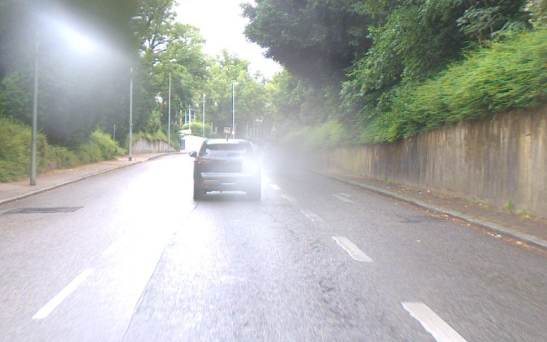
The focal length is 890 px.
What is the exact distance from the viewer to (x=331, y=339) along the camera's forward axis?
7.16 meters

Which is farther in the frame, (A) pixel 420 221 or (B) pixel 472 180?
(B) pixel 472 180

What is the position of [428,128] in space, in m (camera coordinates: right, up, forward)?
(4.77, 1.25, 27.69)

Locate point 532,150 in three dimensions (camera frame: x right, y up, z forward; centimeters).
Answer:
(522, 40, 1822)

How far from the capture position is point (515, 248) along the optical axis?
45.7 feet

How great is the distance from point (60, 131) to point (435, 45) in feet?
86.7

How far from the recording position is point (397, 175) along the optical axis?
3224 centimetres

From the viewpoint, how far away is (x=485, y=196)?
2136cm

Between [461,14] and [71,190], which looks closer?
[461,14]

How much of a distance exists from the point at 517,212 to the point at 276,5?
2200 centimetres

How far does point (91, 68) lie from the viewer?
49235mm

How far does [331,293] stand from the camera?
31.2ft

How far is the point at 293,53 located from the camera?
4193cm

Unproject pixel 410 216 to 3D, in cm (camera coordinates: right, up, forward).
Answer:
(304, -95, 2004)

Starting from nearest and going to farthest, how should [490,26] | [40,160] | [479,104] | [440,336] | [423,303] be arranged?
[440,336] < [423,303] < [479,104] < [490,26] < [40,160]

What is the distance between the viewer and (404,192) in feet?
89.8

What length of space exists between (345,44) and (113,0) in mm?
11926

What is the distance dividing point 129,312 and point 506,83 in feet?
39.1

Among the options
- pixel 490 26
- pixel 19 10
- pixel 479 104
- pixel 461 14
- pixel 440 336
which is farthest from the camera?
pixel 19 10

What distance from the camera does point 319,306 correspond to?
8785mm

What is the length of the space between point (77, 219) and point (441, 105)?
429 inches

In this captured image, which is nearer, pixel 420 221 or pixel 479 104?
pixel 420 221

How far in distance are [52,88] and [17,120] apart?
217 cm
